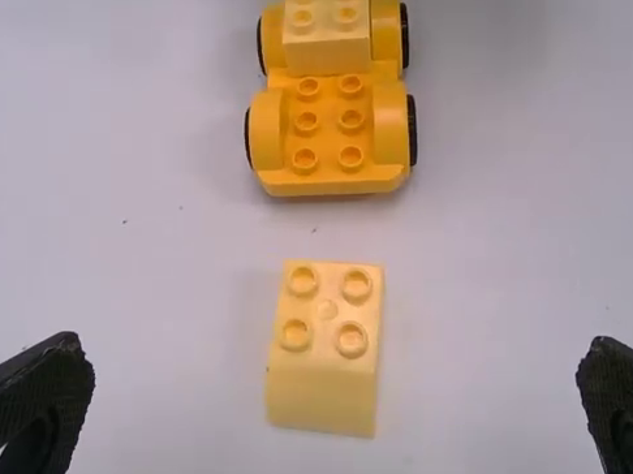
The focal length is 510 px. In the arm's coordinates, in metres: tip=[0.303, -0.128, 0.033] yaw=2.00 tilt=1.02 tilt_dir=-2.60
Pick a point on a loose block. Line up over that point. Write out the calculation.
Loose block: at (324, 376)
Where the gripper would land: (371, 407)
Offset right in the image ≈ -0.013 m
Offset up in the image ≈ 0.008 m
Image right, in the arm's axes = (cos(yaw), sin(yaw)) = (cos(2.00), sin(2.00)) = (-0.416, 0.909)
Image up, in the arm's axes = (-sin(yaw), cos(yaw)) = (-0.909, -0.416)
Move = offset right × image right + offset up × image up = -0.013 × (-0.416, 0.909) + 0.008 × (-0.909, -0.416) = (-0.002, -0.015) m
Goal = tip + move = (0.303, -0.128) + (-0.002, -0.015) = (0.301, -0.143) m
Length of the move = √((-0.002)² + (-0.015)²) = 0.015 m
Lined up before the move (within 0.02 m)? 0.015 < 0.02, so yes
